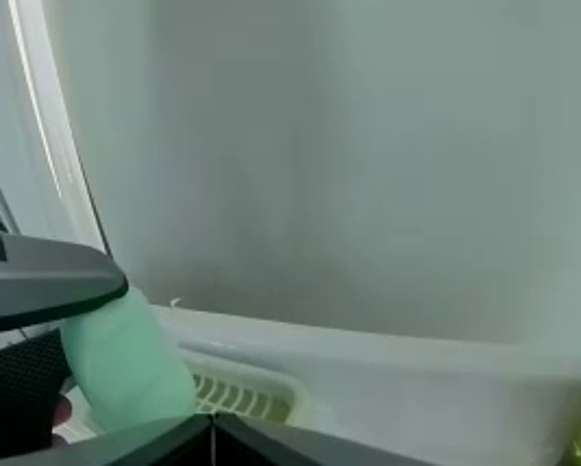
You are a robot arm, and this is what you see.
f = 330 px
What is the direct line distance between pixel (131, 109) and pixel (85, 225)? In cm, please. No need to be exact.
25 cm
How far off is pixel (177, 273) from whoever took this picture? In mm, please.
522 mm
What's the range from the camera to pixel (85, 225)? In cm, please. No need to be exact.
53 cm
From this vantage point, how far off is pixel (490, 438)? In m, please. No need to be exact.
0.16 m
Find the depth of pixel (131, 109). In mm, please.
435 mm
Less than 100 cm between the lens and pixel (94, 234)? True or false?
true
